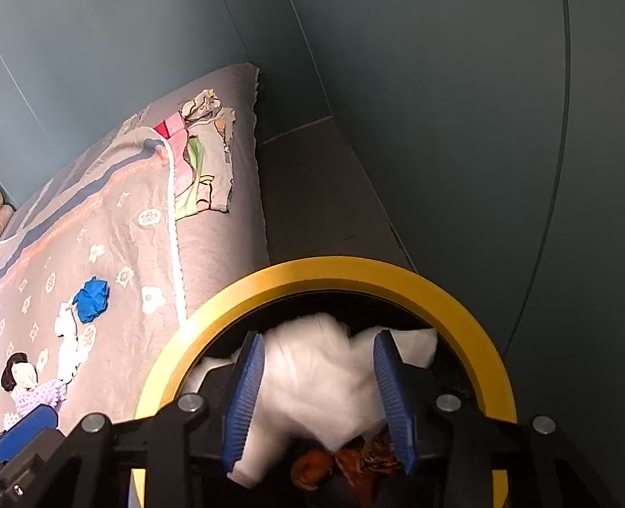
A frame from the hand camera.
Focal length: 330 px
Now determine: the point at 252,4 or the point at 175,210, which is farther from the camera? Answer in a sentence. For the point at 252,4 versus the point at 175,210, the deeper object is the point at 252,4.
Now determine: the point at 38,263 or the white tissue @ 69,342, which is farther from the camera? Answer in a sentence. For the point at 38,263 versus the white tissue @ 69,342, the deeper object is the point at 38,263.
Now determine: the point at 379,72 or the point at 139,64, which is farther from the camera? Answer in a sentence. For the point at 379,72 versus the point at 139,64, the deeper object is the point at 139,64.
Now determine: the point at 85,291 or the point at 530,404, which is farther from the camera? Answer in a sentence. For the point at 85,291 versus the point at 530,404, the deeper object is the point at 85,291.
Distance between the point at 530,404 and the white tissue @ 69,342 please
Report lengths in inches. Answer in a sentence. Going straight from the point at 530,404 to the white tissue @ 69,342 covers 27.1 in.
